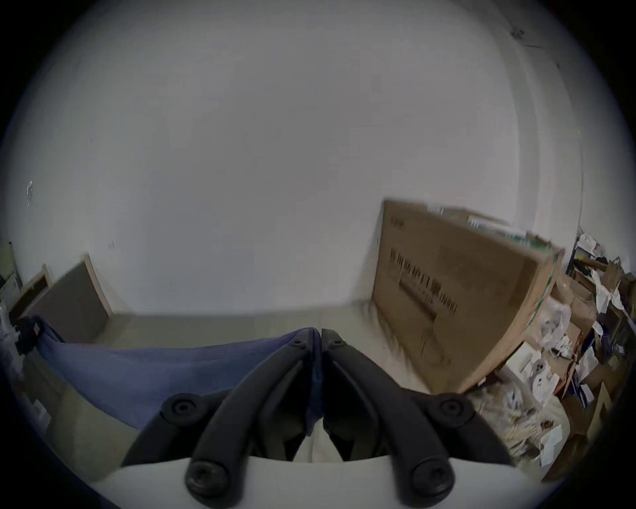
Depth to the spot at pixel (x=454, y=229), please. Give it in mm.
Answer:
~389 millimeters
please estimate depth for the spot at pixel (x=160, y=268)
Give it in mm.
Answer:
~624 millimeters
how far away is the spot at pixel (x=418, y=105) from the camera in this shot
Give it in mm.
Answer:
~562 millimeters
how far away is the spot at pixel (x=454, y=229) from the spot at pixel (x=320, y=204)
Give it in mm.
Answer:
~457 millimeters
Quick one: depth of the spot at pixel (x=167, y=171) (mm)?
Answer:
~497 millimeters
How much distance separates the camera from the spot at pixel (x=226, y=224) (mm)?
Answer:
~630 millimeters
